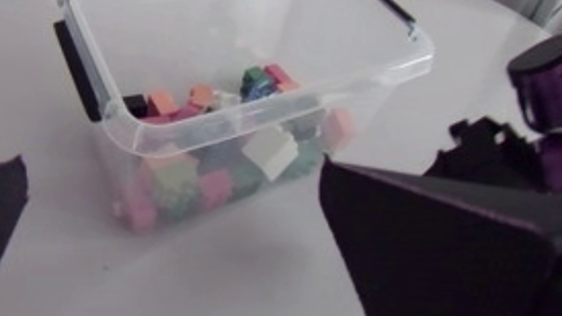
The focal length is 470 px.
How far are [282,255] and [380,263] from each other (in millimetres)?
347

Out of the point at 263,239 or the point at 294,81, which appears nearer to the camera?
the point at 263,239

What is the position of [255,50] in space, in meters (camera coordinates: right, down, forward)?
(-0.027, -0.116, 0.493)

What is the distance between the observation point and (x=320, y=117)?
1.169ft

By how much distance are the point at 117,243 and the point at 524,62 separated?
1.183 feet

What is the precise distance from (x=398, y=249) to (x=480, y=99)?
67.1cm

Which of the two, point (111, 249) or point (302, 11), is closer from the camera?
point (111, 249)

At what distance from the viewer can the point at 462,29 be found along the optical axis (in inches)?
31.67

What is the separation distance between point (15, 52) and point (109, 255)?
28.4 centimetres

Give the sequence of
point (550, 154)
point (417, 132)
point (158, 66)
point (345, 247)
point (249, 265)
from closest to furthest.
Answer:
point (345, 247)
point (550, 154)
point (249, 265)
point (158, 66)
point (417, 132)

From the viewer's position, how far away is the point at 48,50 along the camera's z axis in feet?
1.61

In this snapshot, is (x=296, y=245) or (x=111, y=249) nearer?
(x=111, y=249)

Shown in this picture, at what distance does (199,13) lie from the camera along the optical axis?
0.41m

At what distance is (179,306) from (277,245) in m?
0.11

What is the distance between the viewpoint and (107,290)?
1.170ft

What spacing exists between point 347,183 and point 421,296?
3.3 centimetres

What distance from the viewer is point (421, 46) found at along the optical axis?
0.39 metres

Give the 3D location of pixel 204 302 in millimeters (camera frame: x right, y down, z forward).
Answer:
(-59, 124, 378)

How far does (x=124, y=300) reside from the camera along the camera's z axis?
35.6cm

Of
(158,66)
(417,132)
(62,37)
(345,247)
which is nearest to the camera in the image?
(345,247)

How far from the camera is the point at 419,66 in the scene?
14.52 inches

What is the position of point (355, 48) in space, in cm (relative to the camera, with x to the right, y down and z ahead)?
(7.7, -10.6, 45.6)

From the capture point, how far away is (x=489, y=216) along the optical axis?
6.2 cm
